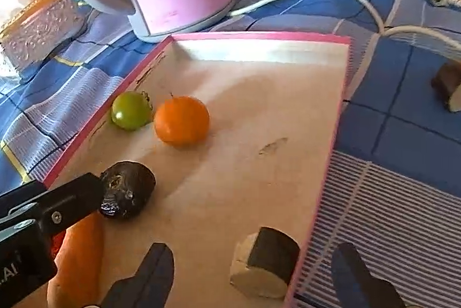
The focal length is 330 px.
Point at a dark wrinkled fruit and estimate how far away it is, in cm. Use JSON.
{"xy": [126, 188], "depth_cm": 19.8}
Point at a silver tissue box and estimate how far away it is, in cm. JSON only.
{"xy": [37, 33], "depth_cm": 41.8}
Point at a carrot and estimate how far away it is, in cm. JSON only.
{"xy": [79, 262], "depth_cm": 16.6}
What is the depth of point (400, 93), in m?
0.25
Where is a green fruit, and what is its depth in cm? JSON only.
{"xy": [130, 110], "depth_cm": 25.2}
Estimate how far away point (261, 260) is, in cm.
14.3
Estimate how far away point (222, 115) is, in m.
0.26
